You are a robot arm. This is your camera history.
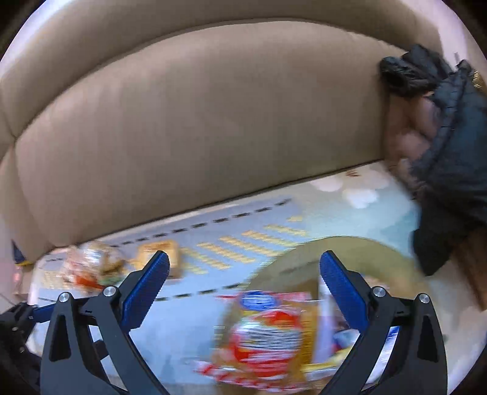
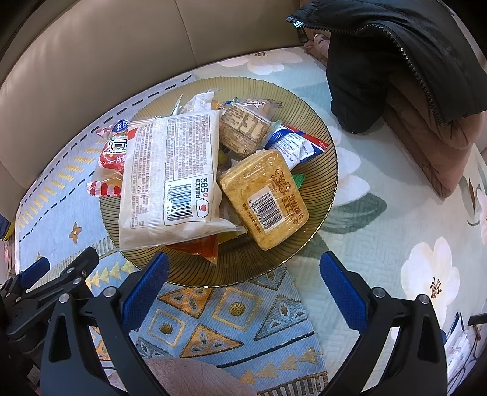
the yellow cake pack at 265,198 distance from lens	0.16 meters
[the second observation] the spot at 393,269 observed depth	0.19 meters
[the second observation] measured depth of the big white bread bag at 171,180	0.15 meters
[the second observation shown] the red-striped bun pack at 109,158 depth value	0.16 meters
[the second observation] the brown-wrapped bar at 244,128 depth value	0.19 meters
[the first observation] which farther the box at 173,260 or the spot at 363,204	the spot at 363,204
